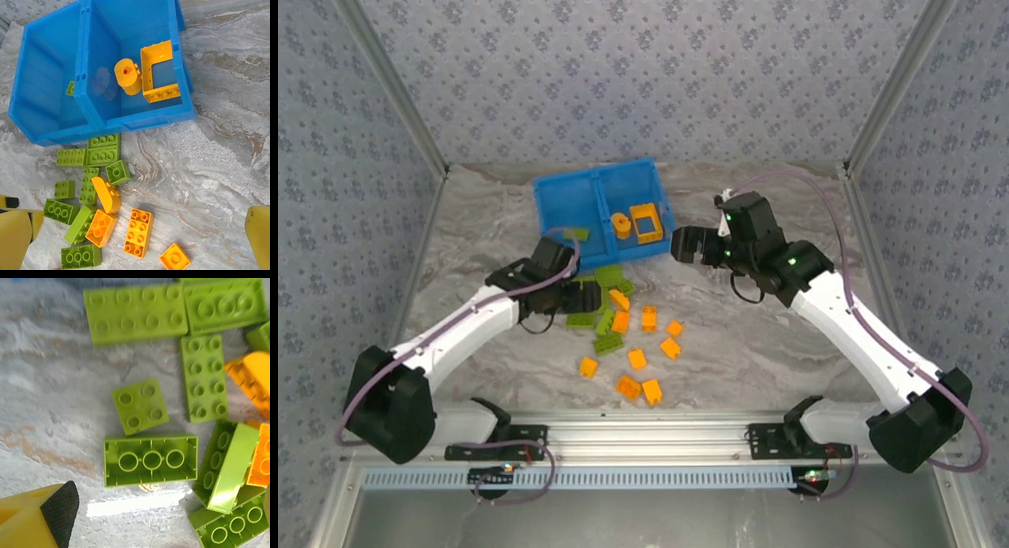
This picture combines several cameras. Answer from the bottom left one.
The along-axis distance from the fingertips to the upturned green brick near (151, 460) works out to 6 cm.
